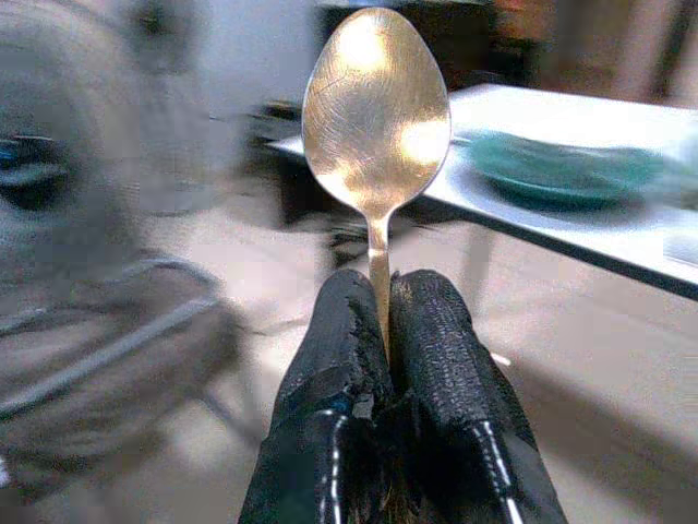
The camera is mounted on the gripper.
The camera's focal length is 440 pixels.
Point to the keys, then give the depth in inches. I can't find the keys in this picture.
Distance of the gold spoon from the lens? Roughly 4.7 inches.
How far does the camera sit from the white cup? I'd need a view that shows the white cup, and this one doesn't.
